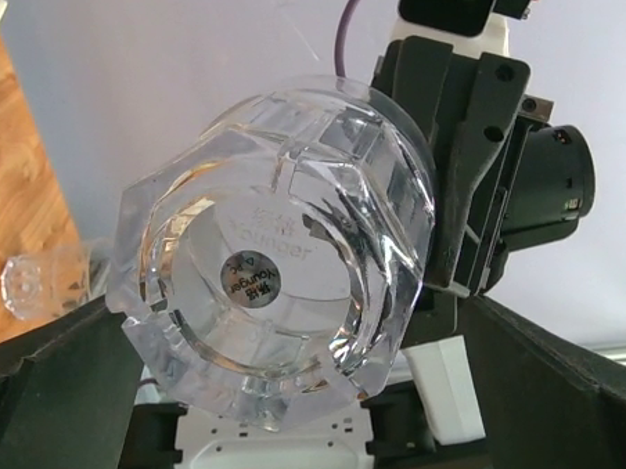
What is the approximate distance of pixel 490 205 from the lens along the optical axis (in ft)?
0.750

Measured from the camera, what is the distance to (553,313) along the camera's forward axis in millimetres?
899

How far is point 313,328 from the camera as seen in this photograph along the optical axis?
112mm

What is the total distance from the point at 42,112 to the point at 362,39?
15.83 inches

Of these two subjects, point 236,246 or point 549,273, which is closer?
point 236,246

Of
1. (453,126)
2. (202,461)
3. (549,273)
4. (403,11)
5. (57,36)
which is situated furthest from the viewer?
(549,273)

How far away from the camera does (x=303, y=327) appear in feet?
0.369

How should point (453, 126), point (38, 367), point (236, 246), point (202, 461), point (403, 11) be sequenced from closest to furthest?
point (38, 367), point (236, 246), point (453, 126), point (403, 11), point (202, 461)

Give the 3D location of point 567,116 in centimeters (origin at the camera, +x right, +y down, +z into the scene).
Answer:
(32.8, -15.2, 69.4)

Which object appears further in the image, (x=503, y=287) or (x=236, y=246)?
(x=503, y=287)

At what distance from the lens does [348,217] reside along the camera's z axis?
4.06 inches

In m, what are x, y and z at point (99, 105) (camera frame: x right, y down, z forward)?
(-0.265, -0.160, 0.665)

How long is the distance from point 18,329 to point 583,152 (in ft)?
1.714

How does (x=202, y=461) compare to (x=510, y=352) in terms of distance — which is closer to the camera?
(x=510, y=352)

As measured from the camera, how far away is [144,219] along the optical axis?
107 millimetres

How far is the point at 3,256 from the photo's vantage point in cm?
52.3

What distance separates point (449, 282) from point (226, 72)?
0.553 metres

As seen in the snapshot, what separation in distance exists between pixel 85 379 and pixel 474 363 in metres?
0.090

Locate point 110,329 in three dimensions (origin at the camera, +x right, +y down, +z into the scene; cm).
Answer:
(-4.3, 2.0, 11.5)

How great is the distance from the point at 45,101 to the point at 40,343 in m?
0.652

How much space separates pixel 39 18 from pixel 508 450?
669 mm

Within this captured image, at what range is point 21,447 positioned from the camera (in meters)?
0.081

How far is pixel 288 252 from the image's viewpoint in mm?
106
